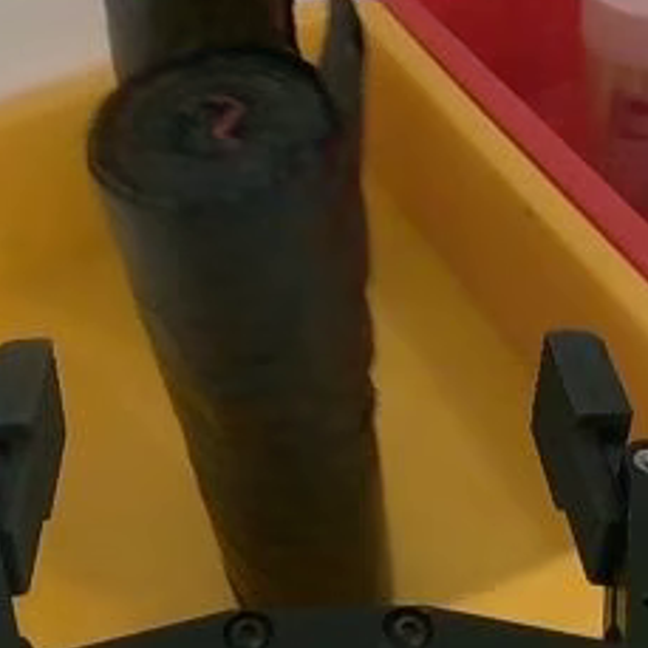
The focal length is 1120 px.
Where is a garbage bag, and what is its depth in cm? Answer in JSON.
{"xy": [267, 335], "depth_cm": 19.7}
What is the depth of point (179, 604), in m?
0.315
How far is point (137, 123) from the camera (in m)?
0.194
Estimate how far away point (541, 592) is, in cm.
23.5
